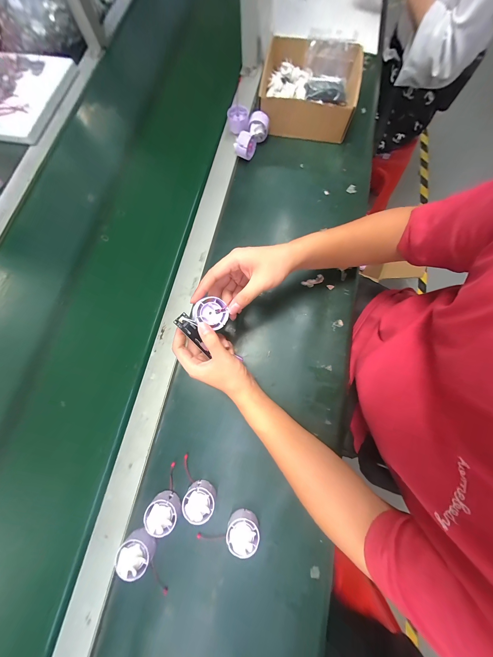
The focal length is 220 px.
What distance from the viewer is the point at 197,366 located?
1.026ft

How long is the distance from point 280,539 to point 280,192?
65.4 centimetres

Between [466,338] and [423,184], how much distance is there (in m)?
1.52

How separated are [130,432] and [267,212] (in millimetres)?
528

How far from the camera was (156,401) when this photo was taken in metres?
0.38

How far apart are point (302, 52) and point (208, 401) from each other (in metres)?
0.78

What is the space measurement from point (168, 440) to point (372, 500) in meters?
0.31

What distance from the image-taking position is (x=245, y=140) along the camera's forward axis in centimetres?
46.6

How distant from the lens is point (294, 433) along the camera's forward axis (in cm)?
30.9

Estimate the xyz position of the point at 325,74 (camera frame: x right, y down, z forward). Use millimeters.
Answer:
(192, -618, 532)

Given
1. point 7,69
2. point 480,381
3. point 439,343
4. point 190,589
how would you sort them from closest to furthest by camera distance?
1. point 480,381
2. point 439,343
3. point 190,589
4. point 7,69

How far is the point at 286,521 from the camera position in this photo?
338mm

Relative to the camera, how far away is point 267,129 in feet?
1.60

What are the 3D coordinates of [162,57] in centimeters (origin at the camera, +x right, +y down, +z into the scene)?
(-27.1, -87.4, 70.5)

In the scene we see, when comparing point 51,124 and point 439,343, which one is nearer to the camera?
point 439,343

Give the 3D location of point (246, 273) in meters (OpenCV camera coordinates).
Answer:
(-0.001, -0.078, 0.310)

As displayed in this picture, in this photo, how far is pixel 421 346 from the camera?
0.32 meters

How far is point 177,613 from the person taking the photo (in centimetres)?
31.5

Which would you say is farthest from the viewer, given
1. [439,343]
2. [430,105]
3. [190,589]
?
[430,105]

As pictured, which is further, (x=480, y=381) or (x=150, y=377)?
(x=150, y=377)

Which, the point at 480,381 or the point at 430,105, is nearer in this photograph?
the point at 480,381

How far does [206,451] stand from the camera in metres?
0.36

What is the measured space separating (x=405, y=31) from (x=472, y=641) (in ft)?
3.73
